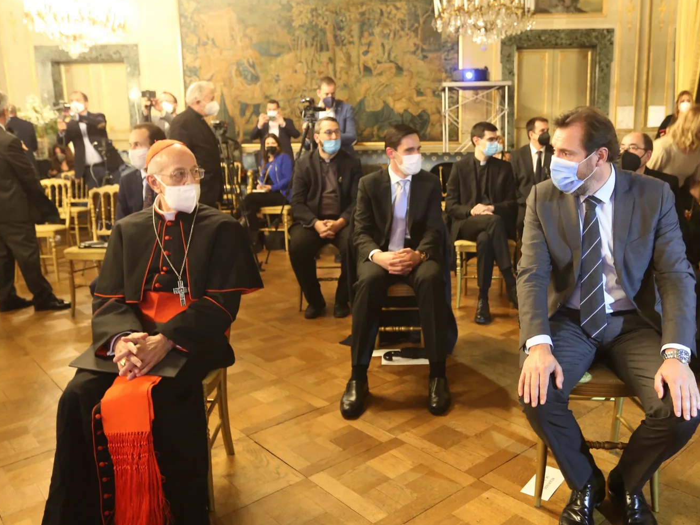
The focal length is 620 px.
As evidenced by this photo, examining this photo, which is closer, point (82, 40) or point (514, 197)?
point (514, 197)

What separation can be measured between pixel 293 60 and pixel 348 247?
20.4ft

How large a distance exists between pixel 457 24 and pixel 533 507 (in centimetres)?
638

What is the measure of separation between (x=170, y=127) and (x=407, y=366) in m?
3.00

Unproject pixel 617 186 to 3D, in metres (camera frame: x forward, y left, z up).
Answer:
(2.08, -0.92, 0.26)

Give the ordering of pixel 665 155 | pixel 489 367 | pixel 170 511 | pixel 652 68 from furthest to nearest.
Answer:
pixel 652 68 → pixel 665 155 → pixel 489 367 → pixel 170 511

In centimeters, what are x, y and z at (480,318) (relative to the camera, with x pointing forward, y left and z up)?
(424, -90, -39)

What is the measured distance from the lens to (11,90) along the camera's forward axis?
9.90m

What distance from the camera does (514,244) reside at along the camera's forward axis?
4.80 m

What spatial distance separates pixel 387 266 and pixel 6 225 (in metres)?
3.33

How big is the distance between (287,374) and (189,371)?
4.60 feet

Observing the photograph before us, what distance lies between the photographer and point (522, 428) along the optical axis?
2729mm

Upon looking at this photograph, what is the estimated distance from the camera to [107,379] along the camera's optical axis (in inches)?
81.9

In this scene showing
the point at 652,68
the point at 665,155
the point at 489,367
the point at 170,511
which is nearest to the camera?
the point at 170,511

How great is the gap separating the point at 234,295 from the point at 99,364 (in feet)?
1.62

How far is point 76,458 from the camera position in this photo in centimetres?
200

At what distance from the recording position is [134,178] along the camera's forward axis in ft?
14.0

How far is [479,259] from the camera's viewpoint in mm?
4347

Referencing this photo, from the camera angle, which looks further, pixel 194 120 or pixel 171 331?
pixel 194 120

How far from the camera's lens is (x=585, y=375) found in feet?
6.75

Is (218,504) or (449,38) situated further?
(449,38)

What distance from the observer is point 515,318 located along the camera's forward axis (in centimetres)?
433

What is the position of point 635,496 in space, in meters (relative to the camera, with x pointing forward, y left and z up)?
(1.94, -0.92, -0.76)
